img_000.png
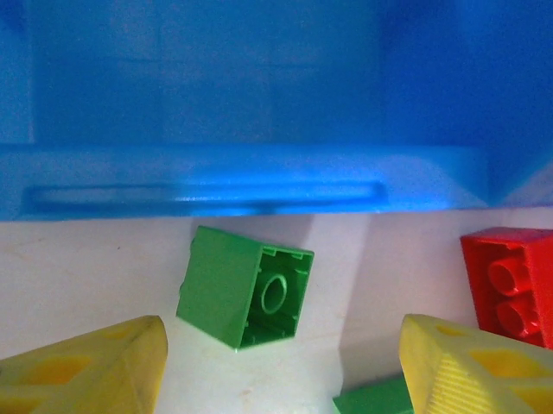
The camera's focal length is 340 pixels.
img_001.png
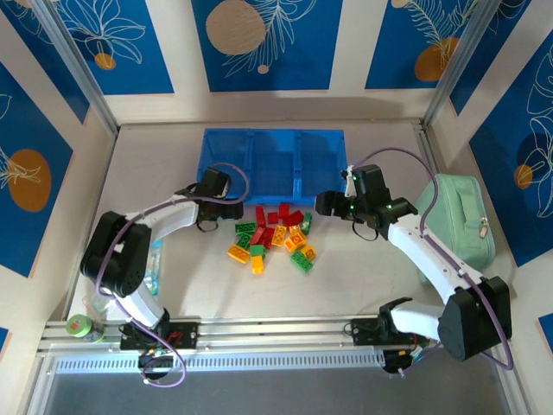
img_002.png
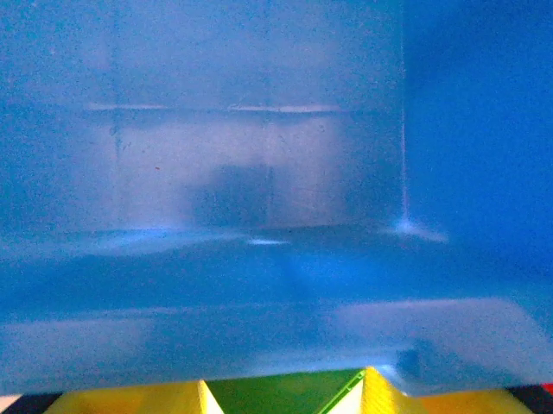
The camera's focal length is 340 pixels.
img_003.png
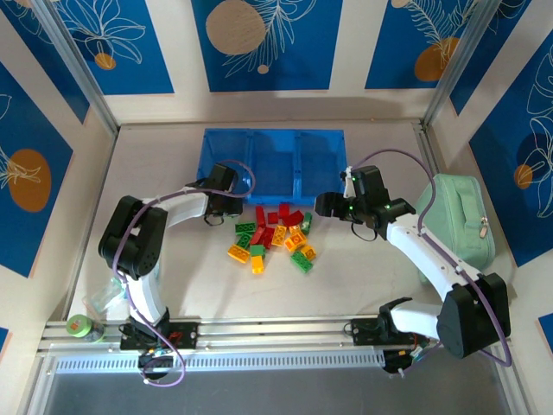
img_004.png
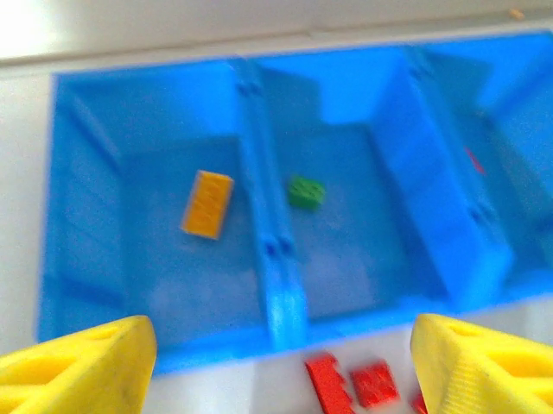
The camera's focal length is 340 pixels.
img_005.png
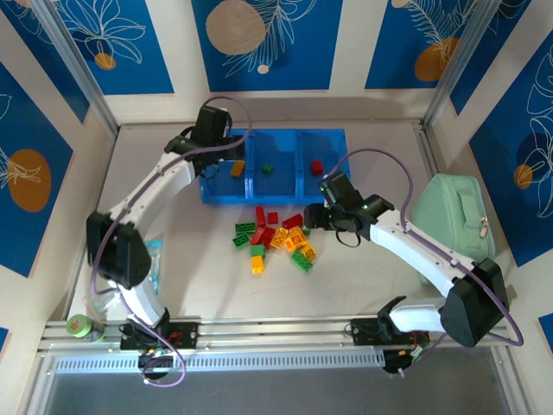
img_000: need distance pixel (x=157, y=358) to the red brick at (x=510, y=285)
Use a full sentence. The distance separating pixel (x=157, y=358) and the red brick at (x=510, y=285) is roughly 0.122 m.
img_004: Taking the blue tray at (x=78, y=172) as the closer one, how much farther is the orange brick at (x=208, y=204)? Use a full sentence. Along the optical axis, the orange brick at (x=208, y=204) lies beyond the blue tray at (x=78, y=172) by 0.059 m.
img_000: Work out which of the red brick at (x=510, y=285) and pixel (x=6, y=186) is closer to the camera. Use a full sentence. Between the red brick at (x=510, y=285) and pixel (x=6, y=186), the lens is nearest to pixel (x=6, y=186).
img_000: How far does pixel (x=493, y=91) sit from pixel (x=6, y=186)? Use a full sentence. Taking depth into account, pixel (x=6, y=186) and pixel (x=493, y=91) are 0.113 m apart.
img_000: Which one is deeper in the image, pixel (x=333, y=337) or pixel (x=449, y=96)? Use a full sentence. Depth comparison of pixel (x=449, y=96) and pixel (x=333, y=337): the farther is pixel (x=333, y=337).
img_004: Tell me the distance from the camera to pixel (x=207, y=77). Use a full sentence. The photo places pixel (x=207, y=77) at a depth of 0.289 m.
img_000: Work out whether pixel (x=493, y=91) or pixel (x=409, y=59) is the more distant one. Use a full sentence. Between pixel (x=493, y=91) and pixel (x=409, y=59), the object deeper in the scene is pixel (x=409, y=59).
